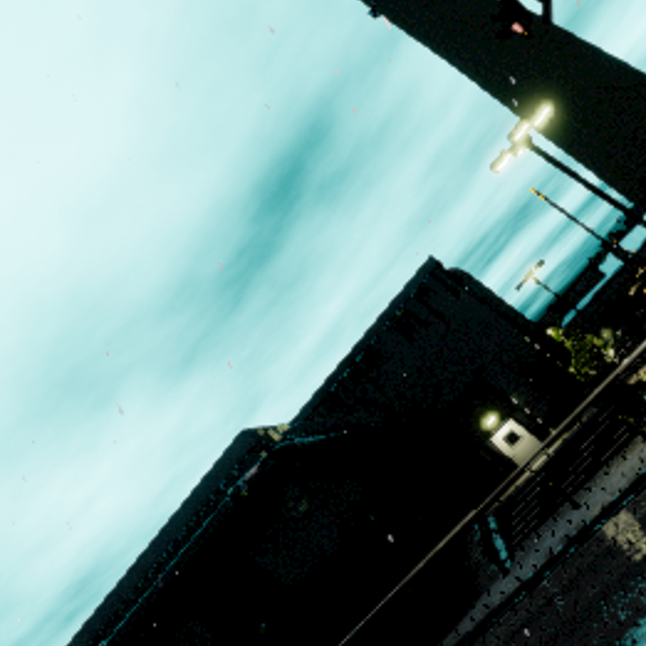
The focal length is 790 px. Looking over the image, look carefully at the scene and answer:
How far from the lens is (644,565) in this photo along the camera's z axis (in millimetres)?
16532

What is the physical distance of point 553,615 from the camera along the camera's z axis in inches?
752

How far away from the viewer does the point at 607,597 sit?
16.6 metres

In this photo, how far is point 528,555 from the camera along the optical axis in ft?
94.4

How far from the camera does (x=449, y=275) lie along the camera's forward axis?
66.8 meters

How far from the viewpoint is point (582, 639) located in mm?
15317
